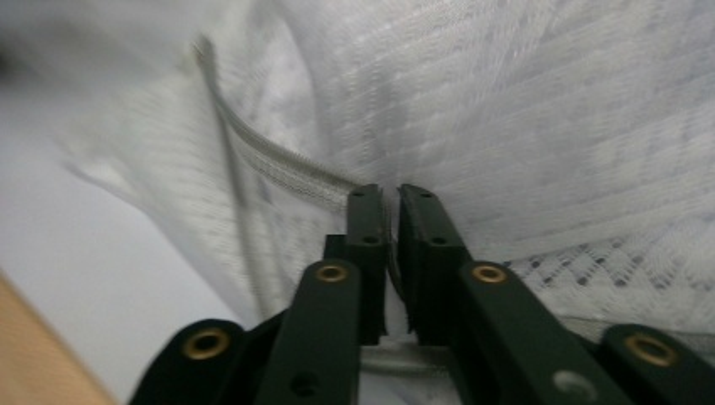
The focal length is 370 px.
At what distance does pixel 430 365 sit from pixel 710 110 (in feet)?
0.353

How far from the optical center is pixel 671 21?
111mm

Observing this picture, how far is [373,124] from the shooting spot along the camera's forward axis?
0.136m

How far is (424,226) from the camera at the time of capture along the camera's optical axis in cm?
8.3

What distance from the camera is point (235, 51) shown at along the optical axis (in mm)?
183

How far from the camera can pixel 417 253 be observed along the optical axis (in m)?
0.079

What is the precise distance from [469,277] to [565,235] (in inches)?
1.94

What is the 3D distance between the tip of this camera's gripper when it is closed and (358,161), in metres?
0.031

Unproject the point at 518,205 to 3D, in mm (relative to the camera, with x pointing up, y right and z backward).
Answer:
(-1, 48, -109)

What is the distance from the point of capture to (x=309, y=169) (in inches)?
5.25

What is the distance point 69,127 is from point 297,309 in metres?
0.184

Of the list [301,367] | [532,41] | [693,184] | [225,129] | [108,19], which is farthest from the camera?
[108,19]

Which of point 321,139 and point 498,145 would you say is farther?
point 321,139

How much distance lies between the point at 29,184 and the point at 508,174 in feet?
0.666

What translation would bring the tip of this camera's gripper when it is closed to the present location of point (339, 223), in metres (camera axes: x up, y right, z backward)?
(-0.001, -0.015, -0.011)

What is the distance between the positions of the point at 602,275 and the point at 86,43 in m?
0.268

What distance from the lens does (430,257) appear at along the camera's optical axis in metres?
0.076

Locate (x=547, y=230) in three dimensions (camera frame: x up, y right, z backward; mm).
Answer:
(-8, 54, -104)

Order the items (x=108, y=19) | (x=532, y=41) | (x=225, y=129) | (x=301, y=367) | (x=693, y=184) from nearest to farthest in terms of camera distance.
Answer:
1. (x=301, y=367)
2. (x=693, y=184)
3. (x=532, y=41)
4. (x=225, y=129)
5. (x=108, y=19)

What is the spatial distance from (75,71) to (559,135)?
235 millimetres

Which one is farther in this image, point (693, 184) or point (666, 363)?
point (693, 184)

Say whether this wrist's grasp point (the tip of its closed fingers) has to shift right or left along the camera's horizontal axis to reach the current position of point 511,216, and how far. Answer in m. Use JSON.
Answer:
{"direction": "right", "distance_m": 0.037}

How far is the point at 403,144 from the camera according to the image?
13.0cm

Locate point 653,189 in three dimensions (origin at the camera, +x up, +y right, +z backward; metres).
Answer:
(0.003, 0.081, -0.099)

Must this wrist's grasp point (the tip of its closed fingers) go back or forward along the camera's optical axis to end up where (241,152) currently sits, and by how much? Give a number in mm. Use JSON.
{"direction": "forward", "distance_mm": 46}

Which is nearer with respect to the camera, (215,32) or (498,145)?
(498,145)

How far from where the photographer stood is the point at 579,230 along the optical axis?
0.101 meters
